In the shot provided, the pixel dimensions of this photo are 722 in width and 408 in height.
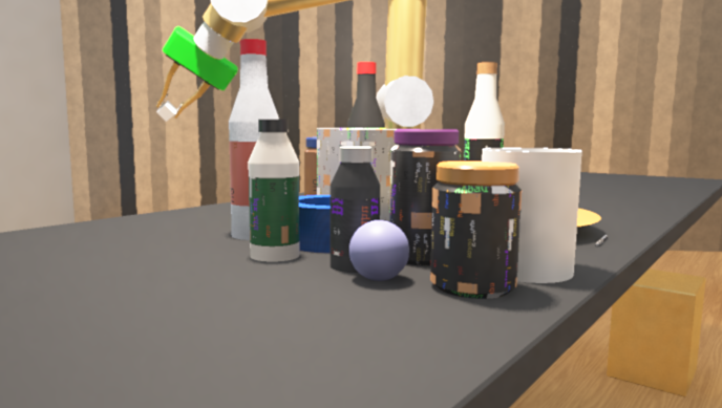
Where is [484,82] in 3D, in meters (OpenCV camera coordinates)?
(0.190, -0.188, 0.848)

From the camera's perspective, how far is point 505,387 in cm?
30.9

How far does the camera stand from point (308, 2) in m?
1.06

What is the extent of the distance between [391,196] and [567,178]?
16.1 cm

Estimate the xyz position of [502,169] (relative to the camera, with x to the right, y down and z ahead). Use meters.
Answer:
(0.106, -0.026, 0.413)

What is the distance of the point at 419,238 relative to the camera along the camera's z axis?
1.696 ft

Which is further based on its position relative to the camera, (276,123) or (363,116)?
(363,116)

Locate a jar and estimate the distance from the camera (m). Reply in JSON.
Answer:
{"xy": [475, 229], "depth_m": 0.414}

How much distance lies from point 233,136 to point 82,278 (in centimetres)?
23.3

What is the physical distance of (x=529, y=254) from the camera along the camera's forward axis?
0.47 m

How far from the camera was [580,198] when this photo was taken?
103.5cm

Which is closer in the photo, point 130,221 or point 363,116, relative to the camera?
point 130,221

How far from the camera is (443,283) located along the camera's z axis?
0.43m

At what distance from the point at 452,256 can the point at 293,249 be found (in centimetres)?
18.4

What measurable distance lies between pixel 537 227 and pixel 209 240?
0.36 m

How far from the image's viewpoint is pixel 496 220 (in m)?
0.41

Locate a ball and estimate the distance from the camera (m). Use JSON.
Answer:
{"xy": [379, 251], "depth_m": 0.447}

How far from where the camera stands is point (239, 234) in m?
0.64

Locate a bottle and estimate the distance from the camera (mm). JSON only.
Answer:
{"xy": [274, 194], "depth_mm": 525}
